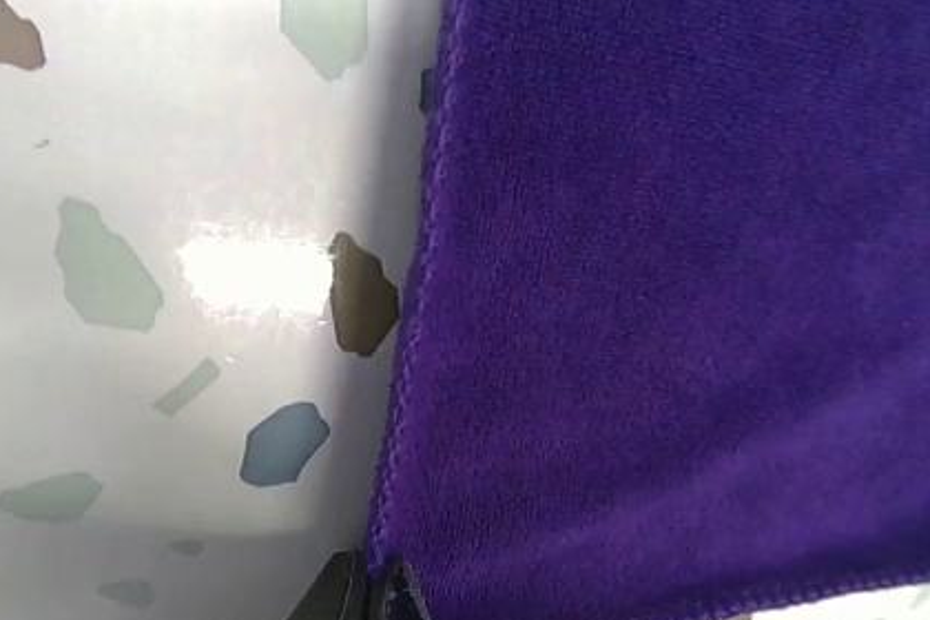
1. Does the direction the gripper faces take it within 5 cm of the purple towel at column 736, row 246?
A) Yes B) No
B)
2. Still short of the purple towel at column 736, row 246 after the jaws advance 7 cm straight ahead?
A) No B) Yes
A)
